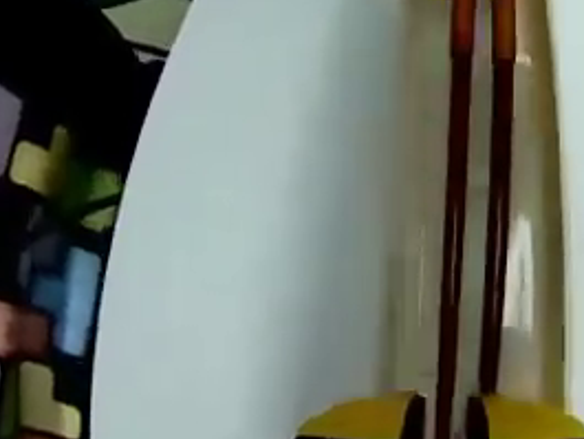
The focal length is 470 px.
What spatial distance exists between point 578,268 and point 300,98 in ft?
0.39

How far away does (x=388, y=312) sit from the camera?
143 mm

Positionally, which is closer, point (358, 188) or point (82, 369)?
point (358, 188)

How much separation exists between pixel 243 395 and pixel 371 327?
0.05 m

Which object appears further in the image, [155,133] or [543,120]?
[155,133]

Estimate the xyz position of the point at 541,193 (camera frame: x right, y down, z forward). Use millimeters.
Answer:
(79, -8, 133)

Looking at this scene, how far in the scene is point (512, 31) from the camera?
0.14 meters

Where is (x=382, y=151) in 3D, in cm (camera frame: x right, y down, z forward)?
(3.1, -2.4, 15.8)

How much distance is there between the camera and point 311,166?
0.548ft

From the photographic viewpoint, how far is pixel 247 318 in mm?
161

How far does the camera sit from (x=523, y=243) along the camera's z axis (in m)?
0.13

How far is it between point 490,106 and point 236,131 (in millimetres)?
98

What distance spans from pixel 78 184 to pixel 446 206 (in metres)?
0.20

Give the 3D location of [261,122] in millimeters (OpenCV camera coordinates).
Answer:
(-13, -37, 181)

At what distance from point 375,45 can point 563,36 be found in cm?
7.4

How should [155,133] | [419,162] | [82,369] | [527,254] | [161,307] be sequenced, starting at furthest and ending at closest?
1. [82,369]
2. [155,133]
3. [161,307]
4. [419,162]
5. [527,254]

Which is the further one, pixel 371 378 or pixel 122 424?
pixel 122 424

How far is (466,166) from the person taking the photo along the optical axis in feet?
0.47

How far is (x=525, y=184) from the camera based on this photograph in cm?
13.6

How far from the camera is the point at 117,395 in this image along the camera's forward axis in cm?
17.5

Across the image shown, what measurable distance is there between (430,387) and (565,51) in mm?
129

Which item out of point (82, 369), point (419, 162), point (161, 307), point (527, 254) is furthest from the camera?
point (82, 369)

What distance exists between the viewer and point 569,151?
5.22 inches
